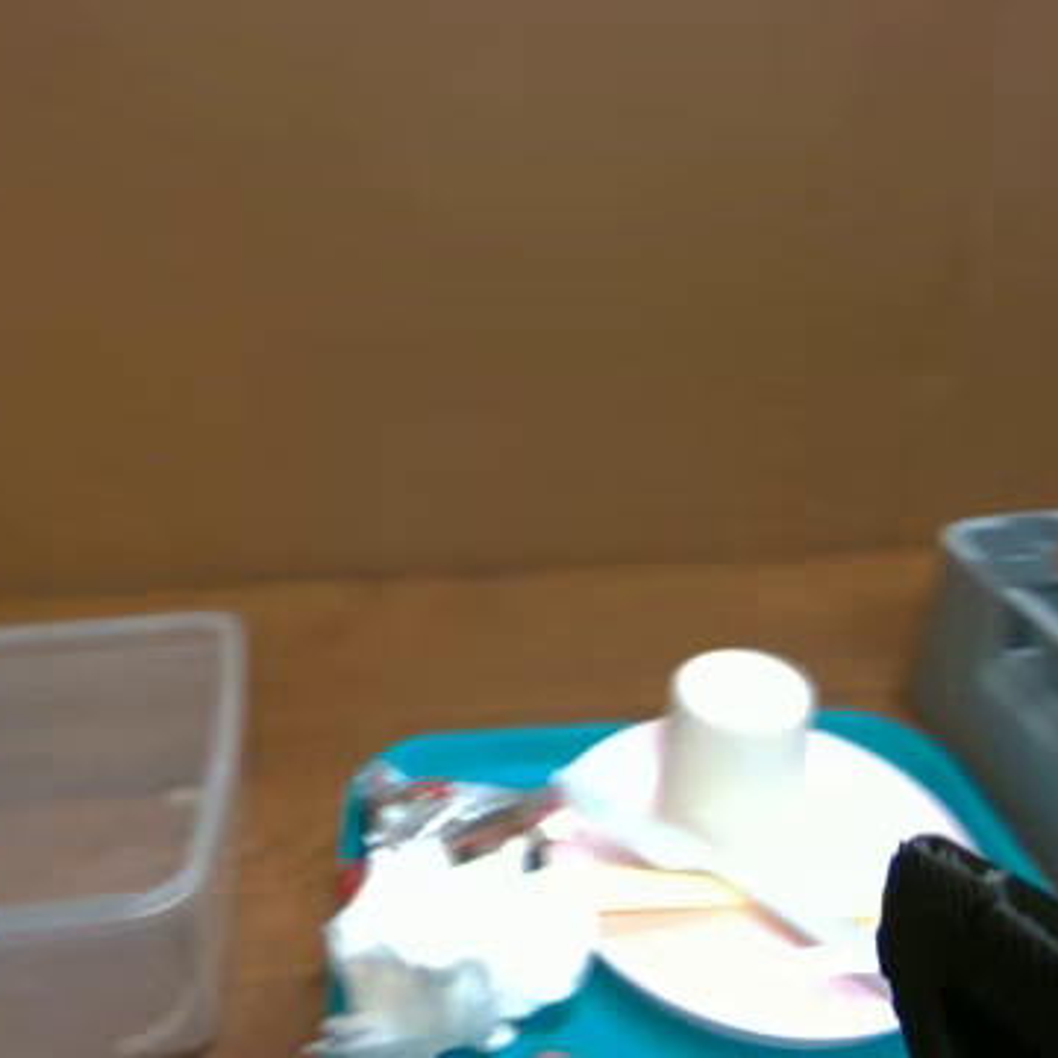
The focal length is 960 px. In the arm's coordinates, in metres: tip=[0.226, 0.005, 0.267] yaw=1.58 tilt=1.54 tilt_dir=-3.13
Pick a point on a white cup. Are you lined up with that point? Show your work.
White cup: pixel (739, 721)
Spot straight below the gripper: below the picture
Error right in the picture ≈ 0.122 m
Error up in the picture ≈ 0.251 m
Picture right, in the arm's axes = (cos(yaw), sin(yaw)) = (cos(1.58), sin(1.58)) = (-0.009, 1.000)
Picture up, in the arm's axes = (-sin(yaw), cos(yaw)) = (-1.000, -0.009)
Move = error right × picture right + error up × picture up = 0.122 × (-0.009, 1.000) + 0.251 × (-1.000, -0.009) = (-0.252, 0.120) m
Goal = tip + move = (0.226, 0.005) + (-0.252, 0.120) = (-0.026, 0.125) m
Distance to move = √((-0.252)² + 0.120²) = 0.279 m
Lined up (within 0.02 m)? 0.279 ≥ 0.02, so no
